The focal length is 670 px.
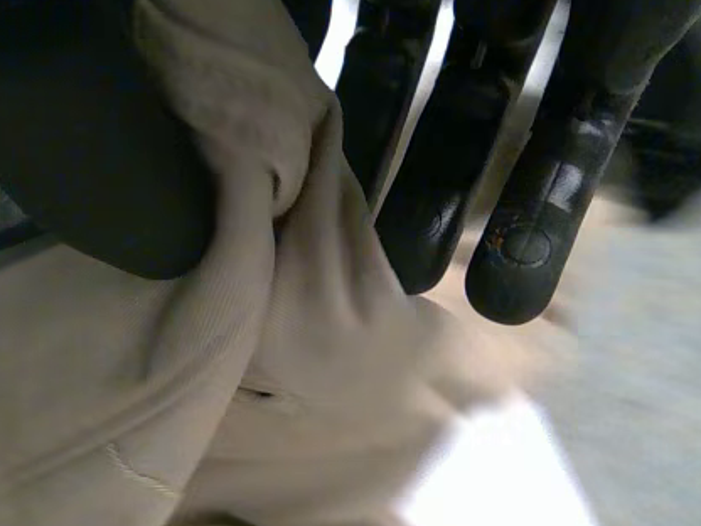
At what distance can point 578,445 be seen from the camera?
75.4 cm

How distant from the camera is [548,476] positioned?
0.661 meters

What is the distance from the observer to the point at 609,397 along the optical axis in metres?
0.759

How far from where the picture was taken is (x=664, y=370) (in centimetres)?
73.2

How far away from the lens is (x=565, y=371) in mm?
802

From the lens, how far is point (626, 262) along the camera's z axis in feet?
2.657

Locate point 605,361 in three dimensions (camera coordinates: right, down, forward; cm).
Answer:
(29.1, 11.4, 77.6)

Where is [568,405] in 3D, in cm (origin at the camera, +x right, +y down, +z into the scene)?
(25.3, 16.7, 78.3)

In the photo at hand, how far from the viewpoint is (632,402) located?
739 millimetres

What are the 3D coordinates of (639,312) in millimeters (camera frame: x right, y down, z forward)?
(327, 58, 775)

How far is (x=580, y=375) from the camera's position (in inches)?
31.11

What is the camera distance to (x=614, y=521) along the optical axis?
0.697 metres
